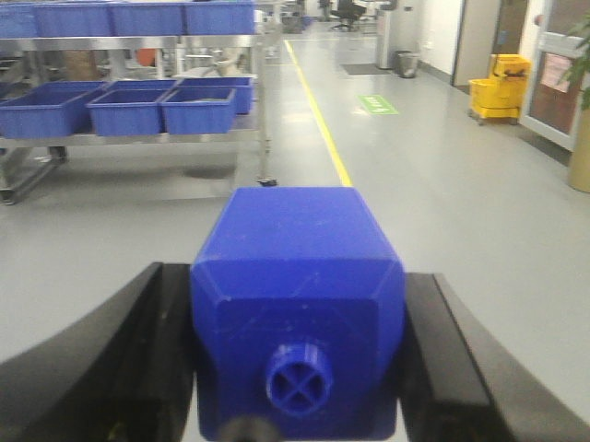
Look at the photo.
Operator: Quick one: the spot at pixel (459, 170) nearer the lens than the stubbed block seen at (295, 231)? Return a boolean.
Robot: False
